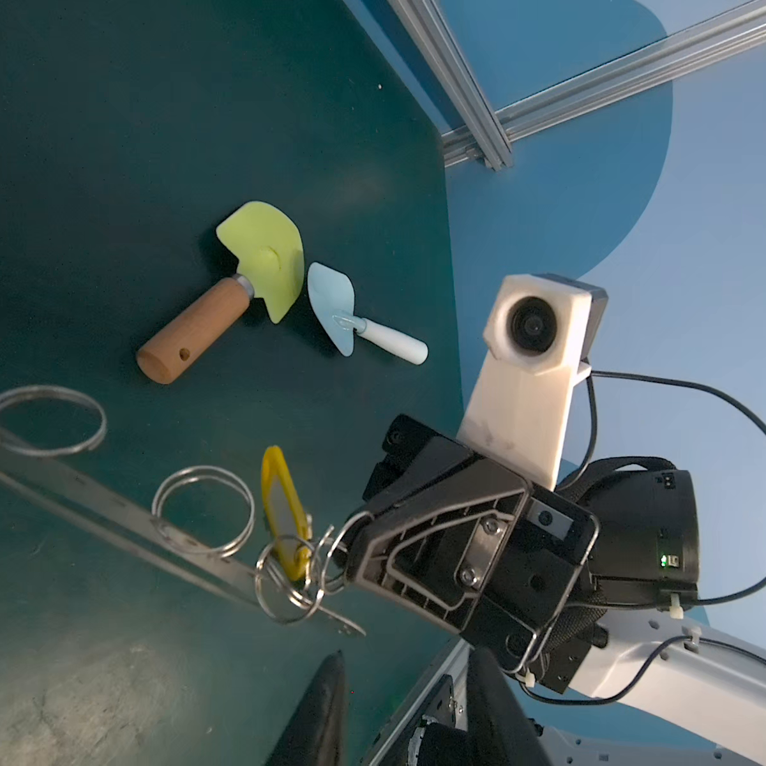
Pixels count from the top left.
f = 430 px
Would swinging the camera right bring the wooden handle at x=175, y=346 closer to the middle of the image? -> no
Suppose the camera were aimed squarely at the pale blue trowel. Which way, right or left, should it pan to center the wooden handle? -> left
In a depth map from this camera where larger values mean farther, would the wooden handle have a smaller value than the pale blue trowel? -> yes
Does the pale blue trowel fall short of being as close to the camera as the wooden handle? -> yes
